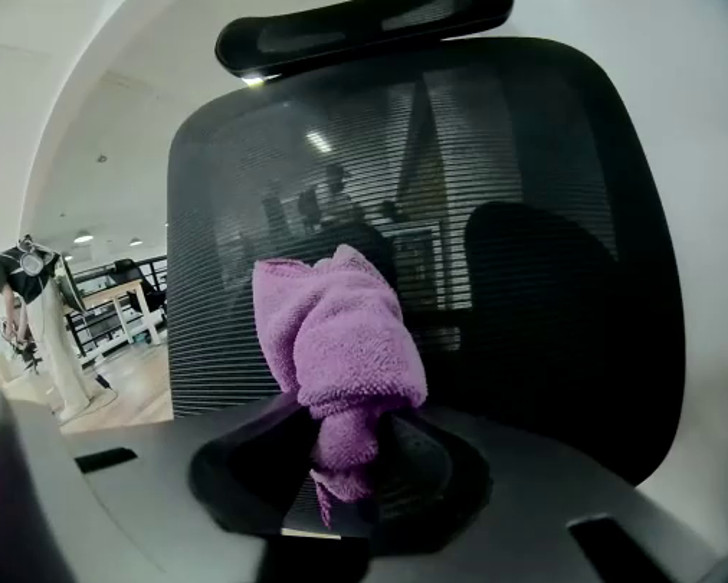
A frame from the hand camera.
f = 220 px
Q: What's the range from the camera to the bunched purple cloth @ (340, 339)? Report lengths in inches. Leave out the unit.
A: 3.3
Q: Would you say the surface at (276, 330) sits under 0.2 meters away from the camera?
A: Yes.
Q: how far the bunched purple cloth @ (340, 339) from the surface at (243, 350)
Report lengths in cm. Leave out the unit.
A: 9.7
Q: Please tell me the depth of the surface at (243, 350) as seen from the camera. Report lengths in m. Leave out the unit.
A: 0.138
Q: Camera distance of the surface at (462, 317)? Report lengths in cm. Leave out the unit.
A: 12.6
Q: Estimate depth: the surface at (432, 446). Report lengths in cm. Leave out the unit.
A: 6.0
